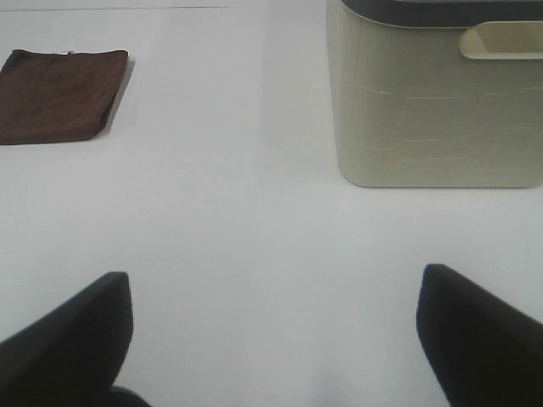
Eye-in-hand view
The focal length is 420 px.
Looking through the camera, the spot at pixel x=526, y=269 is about 37.9 cm away.
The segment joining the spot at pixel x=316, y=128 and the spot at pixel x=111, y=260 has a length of 27.0 cm.
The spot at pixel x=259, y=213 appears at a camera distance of 43.1 cm.
